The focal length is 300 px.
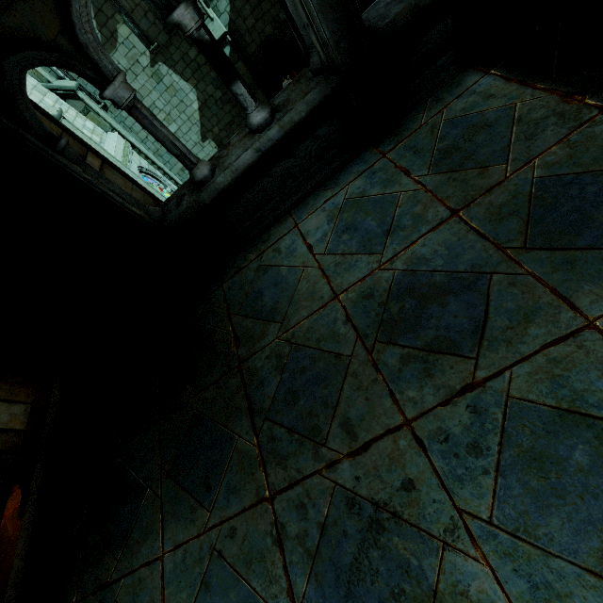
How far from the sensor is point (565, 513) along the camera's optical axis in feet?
5.48

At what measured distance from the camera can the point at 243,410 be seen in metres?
3.16

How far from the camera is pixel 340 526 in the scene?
7.30ft

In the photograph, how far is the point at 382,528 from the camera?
82.2 inches

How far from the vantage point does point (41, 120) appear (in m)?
3.24

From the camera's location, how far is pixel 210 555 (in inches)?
105

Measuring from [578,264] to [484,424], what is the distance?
1319mm

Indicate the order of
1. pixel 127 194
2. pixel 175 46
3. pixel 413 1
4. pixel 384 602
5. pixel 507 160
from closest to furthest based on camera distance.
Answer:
pixel 384 602 < pixel 507 160 < pixel 413 1 < pixel 127 194 < pixel 175 46

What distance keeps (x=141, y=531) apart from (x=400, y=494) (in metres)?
2.83

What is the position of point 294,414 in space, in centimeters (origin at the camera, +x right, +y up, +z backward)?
(-7, -106, -283)

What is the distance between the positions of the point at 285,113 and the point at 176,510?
443 centimetres

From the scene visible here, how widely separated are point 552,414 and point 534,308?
72 cm

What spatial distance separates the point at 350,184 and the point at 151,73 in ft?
40.2

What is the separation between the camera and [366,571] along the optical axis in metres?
2.03

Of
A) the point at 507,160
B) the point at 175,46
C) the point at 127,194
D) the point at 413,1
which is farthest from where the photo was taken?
the point at 175,46

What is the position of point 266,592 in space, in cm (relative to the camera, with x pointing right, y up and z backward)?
(-27, -222, -230)

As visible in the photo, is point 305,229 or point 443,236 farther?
point 305,229

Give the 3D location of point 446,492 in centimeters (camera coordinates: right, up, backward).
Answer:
(95, -126, -199)

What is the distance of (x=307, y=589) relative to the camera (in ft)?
7.11

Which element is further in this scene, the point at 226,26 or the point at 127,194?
the point at 226,26

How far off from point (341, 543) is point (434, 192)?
10.4 ft

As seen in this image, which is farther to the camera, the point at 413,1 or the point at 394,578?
the point at 413,1

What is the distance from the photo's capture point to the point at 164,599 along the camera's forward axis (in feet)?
8.92
